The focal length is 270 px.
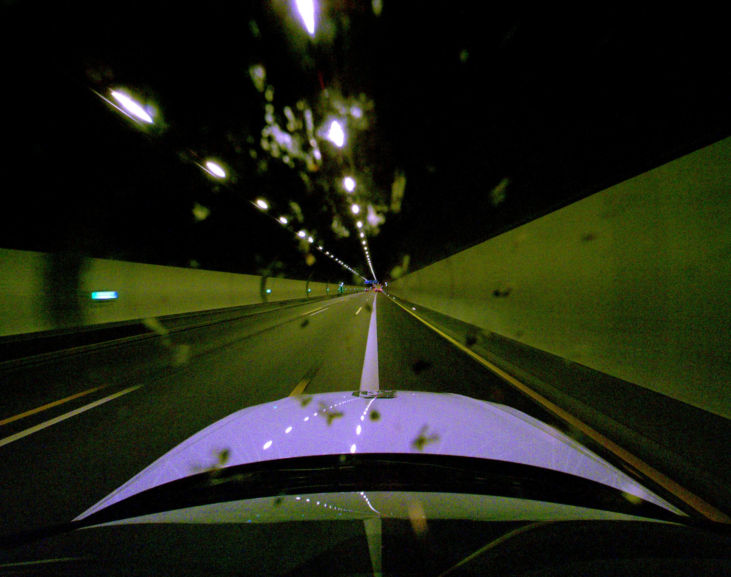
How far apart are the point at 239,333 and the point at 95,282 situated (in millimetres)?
8423

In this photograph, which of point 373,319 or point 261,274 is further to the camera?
point 261,274

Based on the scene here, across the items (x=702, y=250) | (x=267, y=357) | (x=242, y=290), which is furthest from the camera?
(x=242, y=290)

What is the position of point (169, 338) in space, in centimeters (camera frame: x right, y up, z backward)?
(-676, -170, -917)

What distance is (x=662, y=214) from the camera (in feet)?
12.1

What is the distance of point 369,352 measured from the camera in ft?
22.0

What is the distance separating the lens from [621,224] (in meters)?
4.35

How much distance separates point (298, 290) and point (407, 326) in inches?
1459

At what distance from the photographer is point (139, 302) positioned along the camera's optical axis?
1488cm

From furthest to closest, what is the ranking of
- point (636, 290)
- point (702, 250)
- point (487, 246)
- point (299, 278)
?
1. point (299, 278)
2. point (487, 246)
3. point (636, 290)
4. point (702, 250)

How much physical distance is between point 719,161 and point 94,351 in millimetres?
12149

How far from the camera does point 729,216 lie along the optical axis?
9.96 ft

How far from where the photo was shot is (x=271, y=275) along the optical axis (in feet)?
108

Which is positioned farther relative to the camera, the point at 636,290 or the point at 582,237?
the point at 582,237

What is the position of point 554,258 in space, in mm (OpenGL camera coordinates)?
(4053, 617, -6038)

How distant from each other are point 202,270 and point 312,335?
15.3 meters

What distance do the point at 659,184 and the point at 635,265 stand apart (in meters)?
1.16

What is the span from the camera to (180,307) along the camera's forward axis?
1780 centimetres

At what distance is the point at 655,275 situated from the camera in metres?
3.89

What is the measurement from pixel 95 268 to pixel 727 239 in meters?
19.0

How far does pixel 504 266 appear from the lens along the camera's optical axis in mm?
8358

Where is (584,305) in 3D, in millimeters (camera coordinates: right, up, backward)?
(4020, -349, -5149)

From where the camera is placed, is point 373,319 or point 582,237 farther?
point 373,319
